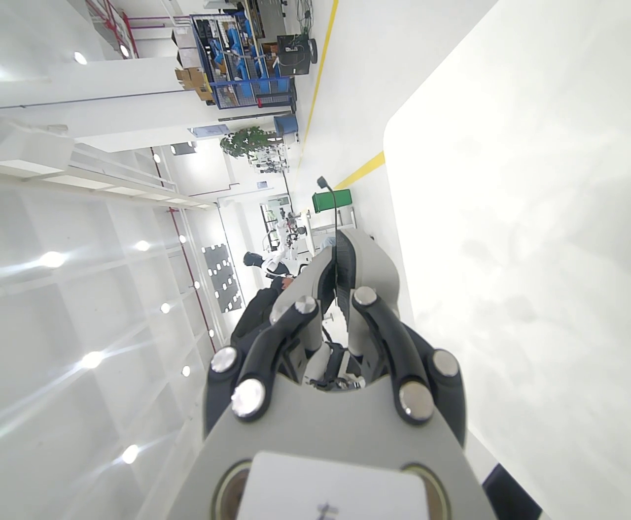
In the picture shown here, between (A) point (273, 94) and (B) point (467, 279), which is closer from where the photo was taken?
(B) point (467, 279)

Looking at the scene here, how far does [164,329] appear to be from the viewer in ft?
19.156

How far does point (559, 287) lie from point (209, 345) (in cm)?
895.4

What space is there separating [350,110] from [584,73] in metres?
2.398

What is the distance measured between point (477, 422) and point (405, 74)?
1686 mm

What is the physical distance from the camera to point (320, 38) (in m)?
2.535

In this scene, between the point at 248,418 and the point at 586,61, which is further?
the point at 586,61

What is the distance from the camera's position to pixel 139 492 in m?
4.531

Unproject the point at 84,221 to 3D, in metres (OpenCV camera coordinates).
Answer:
(-5.415, -0.474, 4.767)

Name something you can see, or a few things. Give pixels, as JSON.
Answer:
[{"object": "thin black zip tie", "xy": [335, 212]}]

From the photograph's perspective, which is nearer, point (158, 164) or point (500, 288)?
point (500, 288)

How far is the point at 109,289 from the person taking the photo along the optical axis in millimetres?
4902

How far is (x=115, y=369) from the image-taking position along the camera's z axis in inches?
183.04

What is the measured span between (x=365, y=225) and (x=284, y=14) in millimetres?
3506

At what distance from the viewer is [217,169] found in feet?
22.913

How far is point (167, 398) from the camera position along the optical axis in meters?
5.594

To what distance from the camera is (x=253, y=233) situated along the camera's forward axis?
7373mm

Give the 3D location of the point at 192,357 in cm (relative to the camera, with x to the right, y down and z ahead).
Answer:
(-419.9, 339.8, 650.4)
